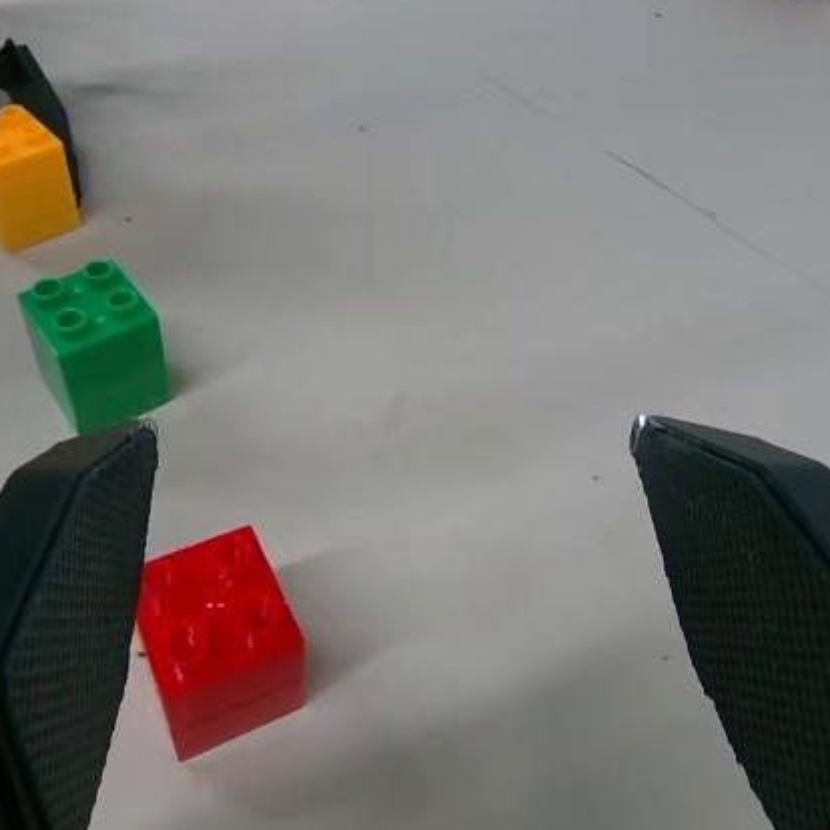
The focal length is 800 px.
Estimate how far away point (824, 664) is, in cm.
6.5
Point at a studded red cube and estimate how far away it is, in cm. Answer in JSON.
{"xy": [221, 634], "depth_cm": 15.2}
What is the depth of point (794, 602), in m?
0.069
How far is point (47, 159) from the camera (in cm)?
27.8
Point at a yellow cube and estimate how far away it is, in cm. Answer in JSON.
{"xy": [13, 159], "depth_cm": 27.0}
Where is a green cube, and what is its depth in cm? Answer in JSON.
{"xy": [93, 327], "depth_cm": 21.6}
